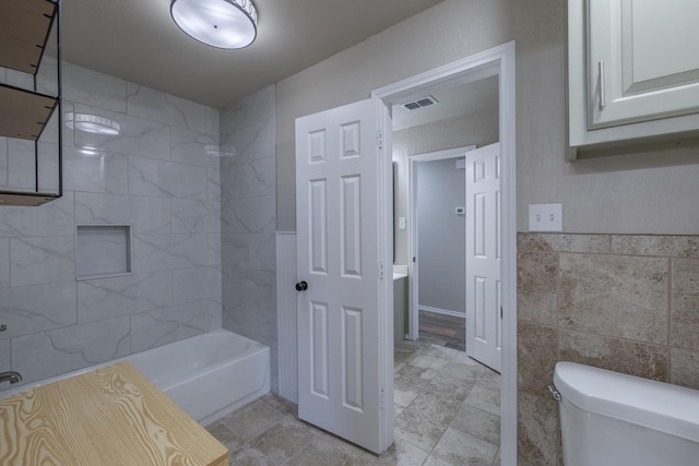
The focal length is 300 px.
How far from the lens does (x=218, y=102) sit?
2.62 m

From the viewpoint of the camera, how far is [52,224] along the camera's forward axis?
1.96 metres

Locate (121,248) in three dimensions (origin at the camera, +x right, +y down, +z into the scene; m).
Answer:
(-1.78, 0.12, 2.33)

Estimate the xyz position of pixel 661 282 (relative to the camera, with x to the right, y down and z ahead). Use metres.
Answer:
(1.06, 0.17, 1.01)

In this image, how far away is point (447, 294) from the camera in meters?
4.32

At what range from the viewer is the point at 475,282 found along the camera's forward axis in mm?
2850

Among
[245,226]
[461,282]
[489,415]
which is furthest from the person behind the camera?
[461,282]

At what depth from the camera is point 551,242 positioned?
1201 mm

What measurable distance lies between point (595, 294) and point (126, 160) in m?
2.96

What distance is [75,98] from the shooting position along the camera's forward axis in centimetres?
203

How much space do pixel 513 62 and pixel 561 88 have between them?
0.23 m

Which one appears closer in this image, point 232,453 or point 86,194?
point 232,453

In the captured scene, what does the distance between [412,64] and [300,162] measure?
0.85 meters

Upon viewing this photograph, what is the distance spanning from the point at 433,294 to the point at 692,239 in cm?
360

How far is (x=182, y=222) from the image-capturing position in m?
2.58

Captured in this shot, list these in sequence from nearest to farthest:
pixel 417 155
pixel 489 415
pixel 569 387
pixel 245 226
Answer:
pixel 569 387
pixel 489 415
pixel 245 226
pixel 417 155

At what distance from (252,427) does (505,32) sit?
8.55ft

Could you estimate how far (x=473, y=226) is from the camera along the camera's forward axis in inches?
113

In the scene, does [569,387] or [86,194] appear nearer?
[569,387]

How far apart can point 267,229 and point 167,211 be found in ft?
2.90

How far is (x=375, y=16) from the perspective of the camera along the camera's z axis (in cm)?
157

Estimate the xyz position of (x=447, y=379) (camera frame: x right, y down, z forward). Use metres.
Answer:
(0.82, 1.23, 2.51)

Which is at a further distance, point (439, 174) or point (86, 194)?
point (439, 174)
